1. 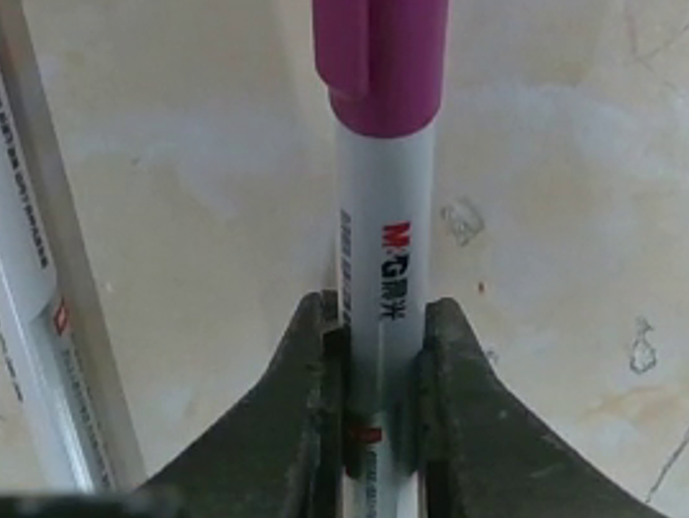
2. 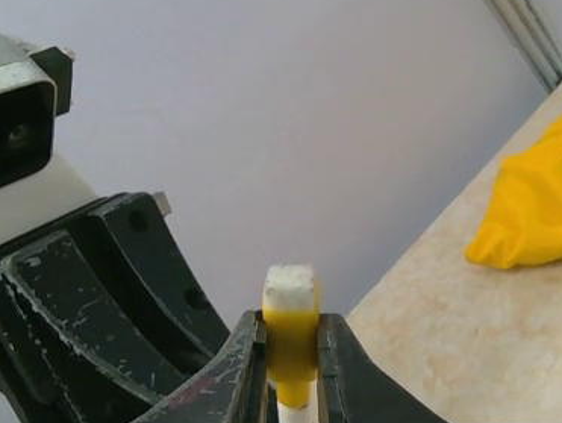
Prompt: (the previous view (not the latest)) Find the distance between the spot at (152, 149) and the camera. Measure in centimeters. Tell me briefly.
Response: Somewhere near 14.5 centimetres.

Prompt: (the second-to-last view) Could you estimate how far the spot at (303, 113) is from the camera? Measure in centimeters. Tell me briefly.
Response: Looks like 14.3 centimetres.

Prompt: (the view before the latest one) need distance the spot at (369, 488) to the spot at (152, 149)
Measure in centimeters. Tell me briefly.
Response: Estimated: 5.7 centimetres.

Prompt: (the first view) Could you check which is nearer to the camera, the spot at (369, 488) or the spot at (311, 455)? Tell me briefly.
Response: The spot at (311, 455), it seems.

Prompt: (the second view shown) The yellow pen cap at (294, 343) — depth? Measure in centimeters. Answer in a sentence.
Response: I'd say 14.1 centimetres.

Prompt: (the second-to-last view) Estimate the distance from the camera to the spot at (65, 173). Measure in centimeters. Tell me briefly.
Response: 14.7 centimetres.

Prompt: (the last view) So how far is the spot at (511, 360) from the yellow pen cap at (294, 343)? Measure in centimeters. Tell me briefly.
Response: 39.7 centimetres

